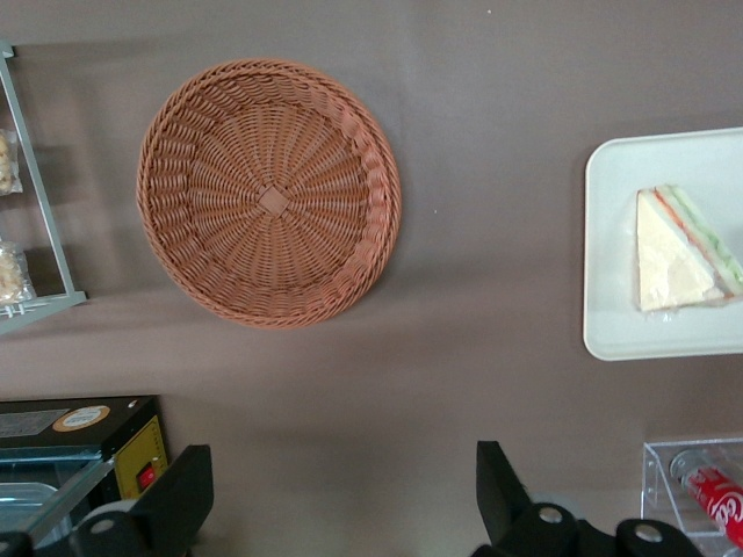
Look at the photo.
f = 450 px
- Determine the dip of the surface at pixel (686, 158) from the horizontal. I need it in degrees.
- 0°
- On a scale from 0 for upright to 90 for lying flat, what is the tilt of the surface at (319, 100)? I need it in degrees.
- 33°
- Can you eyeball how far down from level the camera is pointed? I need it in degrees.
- 77°
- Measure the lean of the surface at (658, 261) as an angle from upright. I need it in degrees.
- 87°
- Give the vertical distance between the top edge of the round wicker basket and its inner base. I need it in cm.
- 4.5 cm
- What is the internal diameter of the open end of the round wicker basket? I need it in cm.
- 27.6 cm
